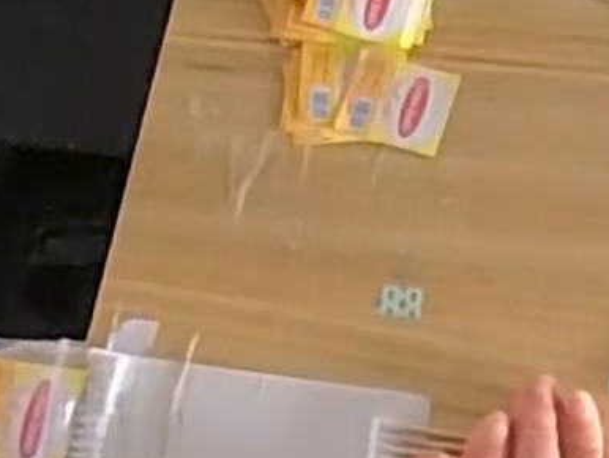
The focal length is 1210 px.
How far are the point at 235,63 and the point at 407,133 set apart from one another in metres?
0.084

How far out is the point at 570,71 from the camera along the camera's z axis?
0.520 m

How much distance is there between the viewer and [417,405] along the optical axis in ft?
1.512

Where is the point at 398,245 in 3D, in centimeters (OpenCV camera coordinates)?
(3.8, 0.7, 49.0)

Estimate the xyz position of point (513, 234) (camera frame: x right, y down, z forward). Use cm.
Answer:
(8.5, 0.2, 48.9)

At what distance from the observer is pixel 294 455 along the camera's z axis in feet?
1.492

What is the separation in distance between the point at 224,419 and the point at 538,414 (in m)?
0.118

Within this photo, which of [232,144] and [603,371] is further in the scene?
[232,144]

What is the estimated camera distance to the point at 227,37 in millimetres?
537

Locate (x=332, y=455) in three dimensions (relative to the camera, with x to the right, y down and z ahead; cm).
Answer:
(1.0, 8.4, 45.3)

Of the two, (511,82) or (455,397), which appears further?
(511,82)

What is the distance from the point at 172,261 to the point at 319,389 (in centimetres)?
8.1

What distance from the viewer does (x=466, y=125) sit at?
50.9 centimetres

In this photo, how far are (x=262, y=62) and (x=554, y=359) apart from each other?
18.1 cm

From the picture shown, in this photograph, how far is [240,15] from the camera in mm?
541

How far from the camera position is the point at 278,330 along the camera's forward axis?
0.479 m

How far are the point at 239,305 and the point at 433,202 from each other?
0.090 m

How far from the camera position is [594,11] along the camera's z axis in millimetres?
531

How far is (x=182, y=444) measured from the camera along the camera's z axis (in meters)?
0.458

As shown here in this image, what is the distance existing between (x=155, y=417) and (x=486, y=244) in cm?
14.7
